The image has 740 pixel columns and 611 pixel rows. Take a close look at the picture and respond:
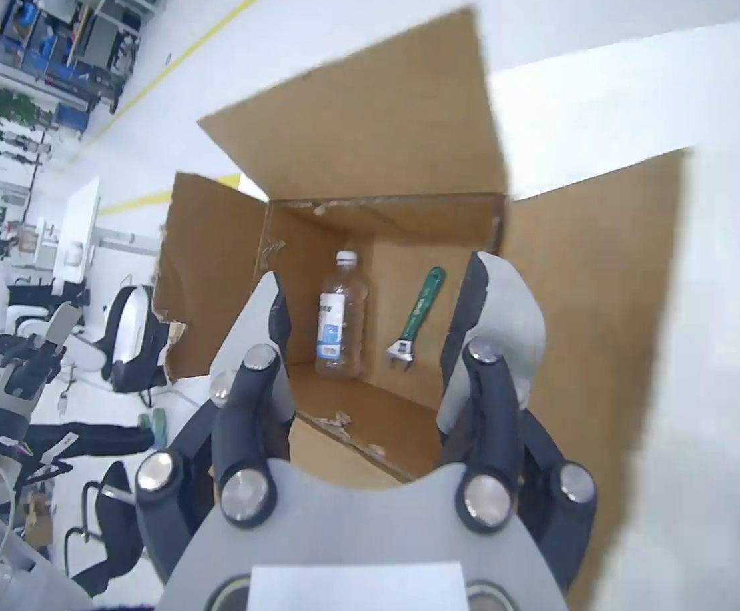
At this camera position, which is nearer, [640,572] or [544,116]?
[640,572]

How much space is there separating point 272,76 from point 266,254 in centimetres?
190.8

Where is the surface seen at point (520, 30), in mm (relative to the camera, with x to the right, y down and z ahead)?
(503, -919, 941)

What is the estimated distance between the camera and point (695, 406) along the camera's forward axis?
26.7cm

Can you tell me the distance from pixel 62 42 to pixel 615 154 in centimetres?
633.5

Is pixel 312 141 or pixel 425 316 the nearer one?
pixel 312 141

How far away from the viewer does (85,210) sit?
1622 millimetres

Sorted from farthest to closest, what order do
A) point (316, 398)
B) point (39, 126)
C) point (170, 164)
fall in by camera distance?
point (39, 126), point (170, 164), point (316, 398)

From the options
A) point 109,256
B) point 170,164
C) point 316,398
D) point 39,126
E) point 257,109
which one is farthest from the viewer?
point 39,126

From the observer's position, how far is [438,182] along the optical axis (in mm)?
250

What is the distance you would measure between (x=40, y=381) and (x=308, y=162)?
334mm

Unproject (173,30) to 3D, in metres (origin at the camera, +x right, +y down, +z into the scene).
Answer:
(-2.010, -2.776, 2.858)

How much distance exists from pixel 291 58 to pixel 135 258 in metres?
2.222

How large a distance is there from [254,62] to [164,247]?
224.2 cm

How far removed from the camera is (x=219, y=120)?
0.954ft

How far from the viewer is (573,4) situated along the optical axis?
33.31 inches

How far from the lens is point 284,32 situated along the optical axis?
1.732 m

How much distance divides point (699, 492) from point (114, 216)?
444.0 cm

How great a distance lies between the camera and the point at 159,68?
2.952 metres

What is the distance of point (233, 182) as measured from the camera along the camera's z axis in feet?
6.209

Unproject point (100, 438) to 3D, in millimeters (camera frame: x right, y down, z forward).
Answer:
(-1610, 794, 1893)

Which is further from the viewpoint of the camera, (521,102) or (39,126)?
(39,126)

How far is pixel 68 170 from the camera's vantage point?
5.077 metres
